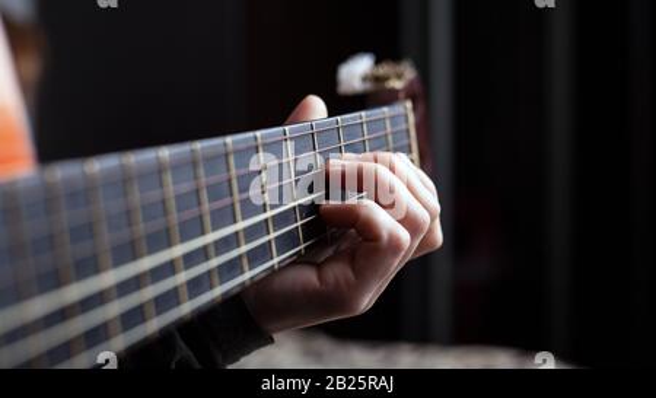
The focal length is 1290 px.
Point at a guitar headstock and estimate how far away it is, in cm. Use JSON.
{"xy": [391, 92], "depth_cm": 83.8}
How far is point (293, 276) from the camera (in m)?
0.713
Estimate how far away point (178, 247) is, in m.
0.569
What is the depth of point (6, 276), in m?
0.498
